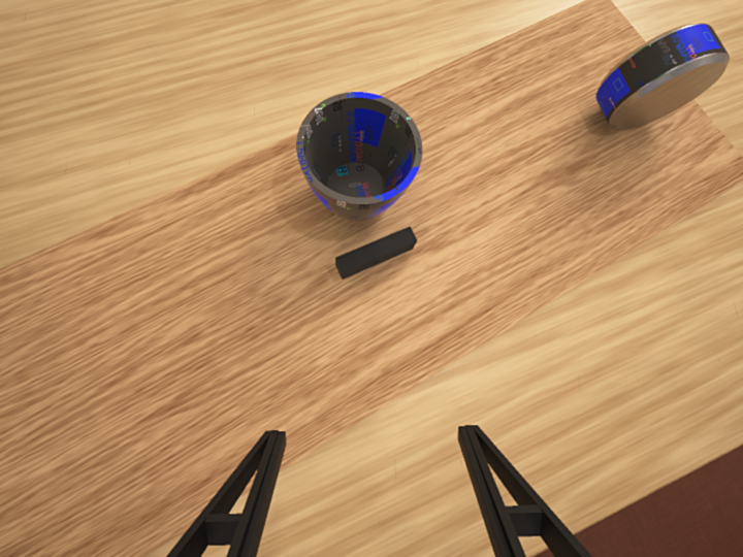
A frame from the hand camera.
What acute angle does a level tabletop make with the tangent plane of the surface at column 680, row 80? 90°
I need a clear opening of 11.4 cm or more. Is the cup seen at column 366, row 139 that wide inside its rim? no
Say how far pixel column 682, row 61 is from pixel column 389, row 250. 24.7 cm
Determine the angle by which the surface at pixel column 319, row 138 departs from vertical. 11°
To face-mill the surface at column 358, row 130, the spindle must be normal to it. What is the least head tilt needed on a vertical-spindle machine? 77°
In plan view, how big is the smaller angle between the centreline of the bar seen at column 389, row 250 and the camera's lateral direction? 25°
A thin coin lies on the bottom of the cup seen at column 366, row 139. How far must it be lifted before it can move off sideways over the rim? 6.2 cm
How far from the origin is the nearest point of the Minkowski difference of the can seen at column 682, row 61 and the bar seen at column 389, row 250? 19.3 cm
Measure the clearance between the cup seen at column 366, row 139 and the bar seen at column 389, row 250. 1.7 cm
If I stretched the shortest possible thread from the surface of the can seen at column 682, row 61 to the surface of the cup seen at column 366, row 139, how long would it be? 17.3 cm
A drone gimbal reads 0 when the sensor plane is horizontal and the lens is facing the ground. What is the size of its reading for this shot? 15°
